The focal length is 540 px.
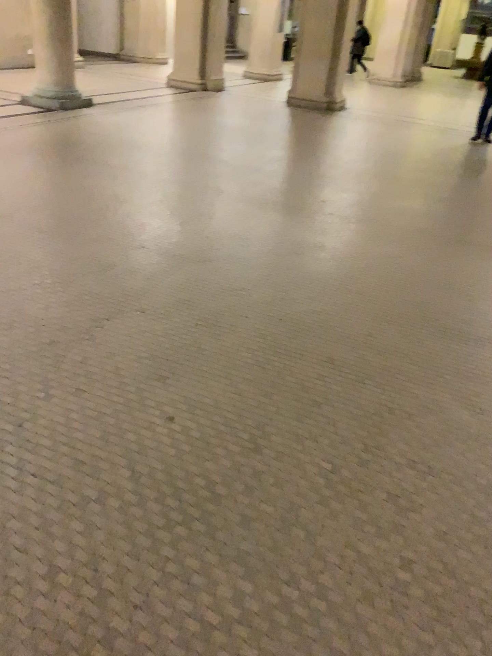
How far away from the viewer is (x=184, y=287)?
301 cm

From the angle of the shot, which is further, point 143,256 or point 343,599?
point 143,256

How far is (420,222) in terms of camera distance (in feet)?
14.6

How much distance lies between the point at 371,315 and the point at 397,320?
0.45ft

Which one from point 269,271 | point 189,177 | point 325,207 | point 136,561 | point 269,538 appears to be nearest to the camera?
point 136,561

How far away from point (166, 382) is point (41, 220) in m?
2.07

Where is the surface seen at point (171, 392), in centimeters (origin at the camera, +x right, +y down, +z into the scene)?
(-29, 29, 218)

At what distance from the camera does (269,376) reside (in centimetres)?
233

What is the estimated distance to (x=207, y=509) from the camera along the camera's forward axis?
5.50ft

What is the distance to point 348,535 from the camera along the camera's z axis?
164 cm

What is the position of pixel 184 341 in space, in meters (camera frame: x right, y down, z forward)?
(-0.28, 0.09, 2.52)

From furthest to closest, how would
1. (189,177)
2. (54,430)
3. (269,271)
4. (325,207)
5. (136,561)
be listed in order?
(189,177) → (325,207) → (269,271) → (54,430) → (136,561)

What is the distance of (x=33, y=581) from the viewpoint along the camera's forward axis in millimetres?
1417

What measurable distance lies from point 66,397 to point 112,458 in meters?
0.39

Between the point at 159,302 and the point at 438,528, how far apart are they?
1.71 metres

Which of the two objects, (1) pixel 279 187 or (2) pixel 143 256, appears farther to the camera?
(1) pixel 279 187

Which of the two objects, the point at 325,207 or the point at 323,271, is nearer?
the point at 323,271

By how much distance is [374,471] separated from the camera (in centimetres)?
189

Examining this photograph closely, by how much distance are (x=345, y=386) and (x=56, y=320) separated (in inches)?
54.5

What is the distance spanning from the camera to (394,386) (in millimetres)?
2350

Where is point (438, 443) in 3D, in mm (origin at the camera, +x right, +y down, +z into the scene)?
(732, 464, 2061)

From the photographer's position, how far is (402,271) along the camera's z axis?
3516 millimetres

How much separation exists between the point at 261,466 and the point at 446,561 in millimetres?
630
